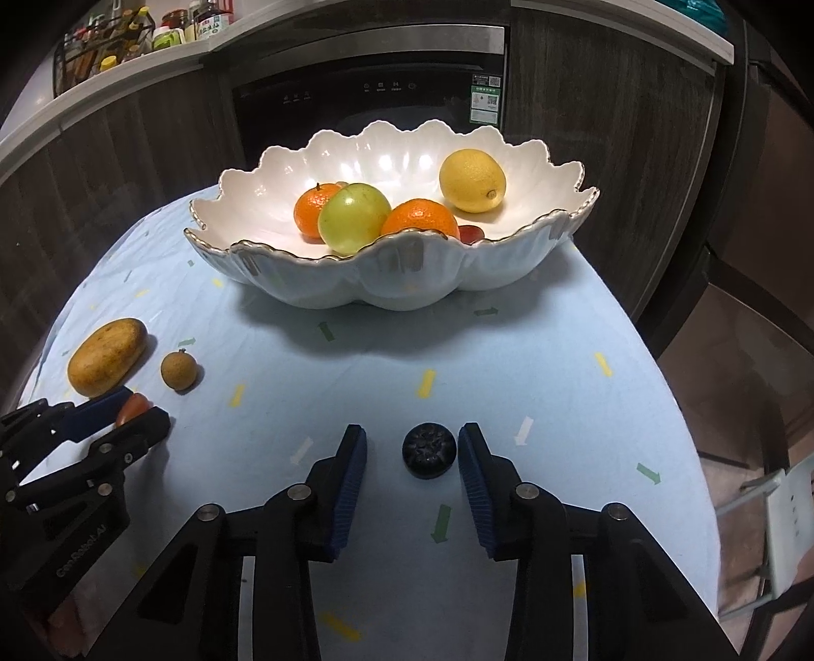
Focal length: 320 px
Moving the brown longan at (x=179, y=370) over to the lemon at (x=471, y=181) requires a horizontal shift in the frame to the right.
Against the green apple at (x=353, y=218), in depth from the camera, the dark berry at (x=429, y=449) is closer.
The brown longan at (x=179, y=370), as compared with the white scalloped bowl at (x=397, y=280), is found further to the left in the image.
To place the brown longan at (x=179, y=370) at the dark berry at (x=429, y=449), the robot would have to move it horizontally to the right in the image.
